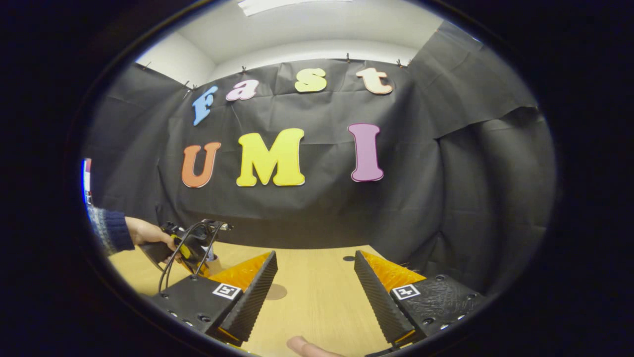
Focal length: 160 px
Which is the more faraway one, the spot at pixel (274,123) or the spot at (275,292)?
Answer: The spot at pixel (274,123)
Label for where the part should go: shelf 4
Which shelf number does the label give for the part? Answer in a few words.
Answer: Shelf 4
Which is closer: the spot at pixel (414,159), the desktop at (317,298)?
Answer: The desktop at (317,298)
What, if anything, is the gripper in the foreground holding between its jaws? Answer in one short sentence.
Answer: The gripper isn't holding anything.
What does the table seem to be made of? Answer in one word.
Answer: Wood
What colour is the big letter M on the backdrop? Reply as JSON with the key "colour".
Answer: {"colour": "yellow"}
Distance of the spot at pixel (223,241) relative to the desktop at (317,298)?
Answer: 65.1 centimeters
